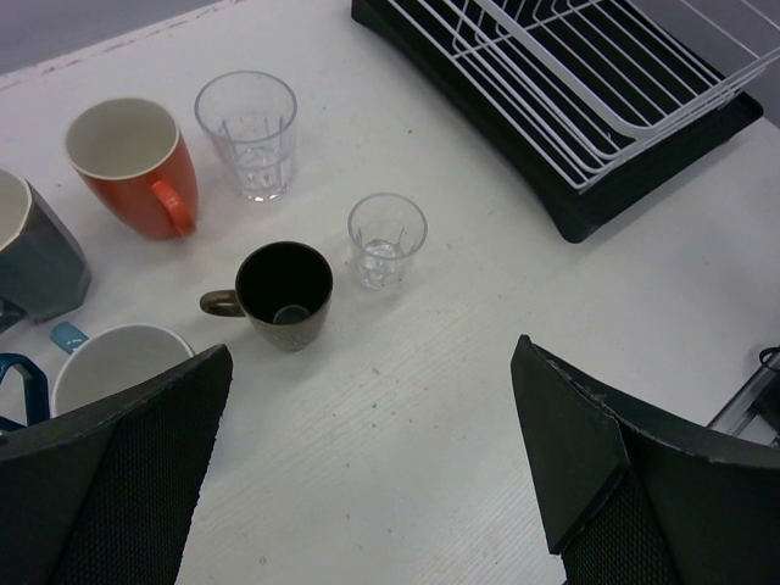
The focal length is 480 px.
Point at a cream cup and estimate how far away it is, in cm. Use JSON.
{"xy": [116, 366], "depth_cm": 29.6}
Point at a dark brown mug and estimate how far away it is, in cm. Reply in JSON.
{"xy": [284, 293], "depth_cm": 39.1}
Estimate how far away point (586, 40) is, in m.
0.537
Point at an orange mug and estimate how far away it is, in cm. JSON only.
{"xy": [128, 165], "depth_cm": 38.0}
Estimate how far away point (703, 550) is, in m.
0.066
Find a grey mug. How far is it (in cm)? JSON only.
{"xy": [37, 250], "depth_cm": 32.0}
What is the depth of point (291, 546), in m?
0.338
